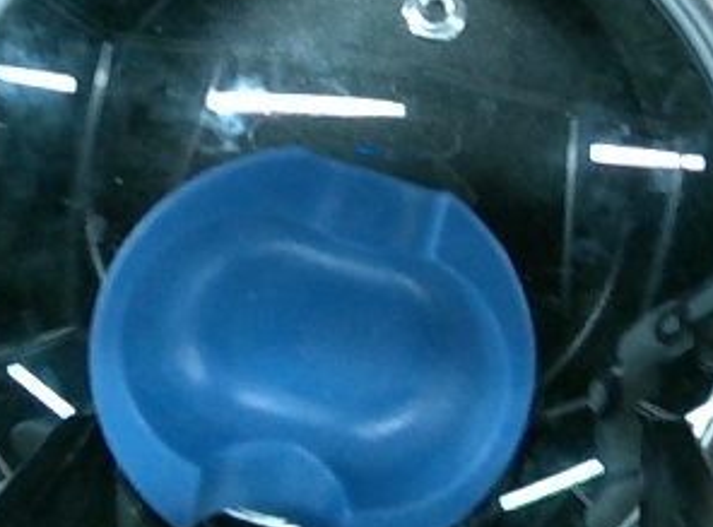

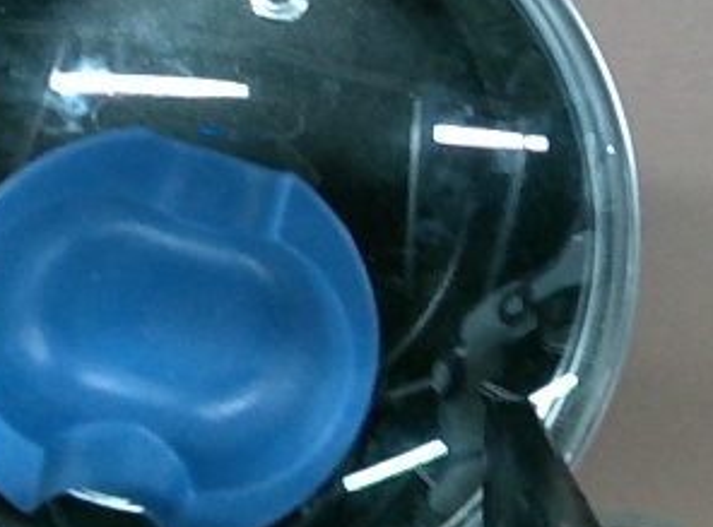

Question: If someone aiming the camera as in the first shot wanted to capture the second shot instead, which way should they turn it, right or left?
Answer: right

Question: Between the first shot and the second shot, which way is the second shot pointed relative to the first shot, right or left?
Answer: right

